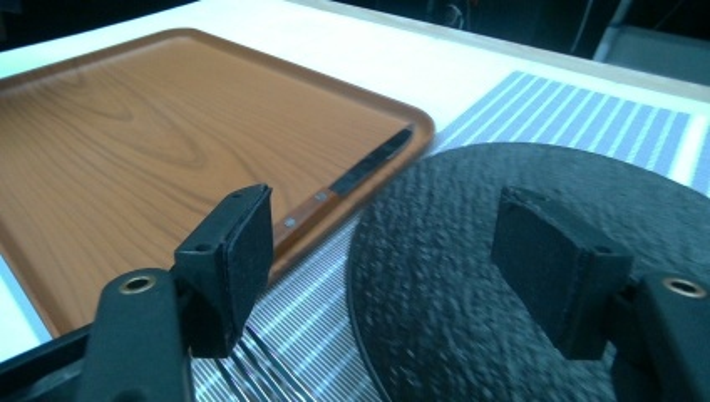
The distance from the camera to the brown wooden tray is 26.9 centimeters.
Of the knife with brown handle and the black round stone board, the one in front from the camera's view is the black round stone board.
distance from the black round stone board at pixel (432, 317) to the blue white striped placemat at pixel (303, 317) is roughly 6.1 centimeters
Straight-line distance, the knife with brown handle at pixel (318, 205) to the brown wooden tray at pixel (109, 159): 17.3 centimeters.
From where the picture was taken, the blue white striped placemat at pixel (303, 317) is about 17.5 centimeters away.
